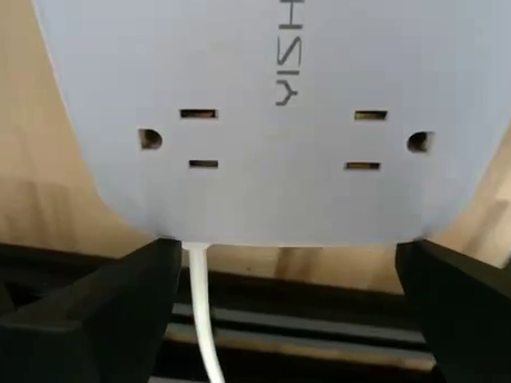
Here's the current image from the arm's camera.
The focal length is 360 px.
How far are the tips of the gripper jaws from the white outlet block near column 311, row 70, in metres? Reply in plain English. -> From the fingertips, the distance to the white outlet block near column 311, row 70 comes to 0.057 m.
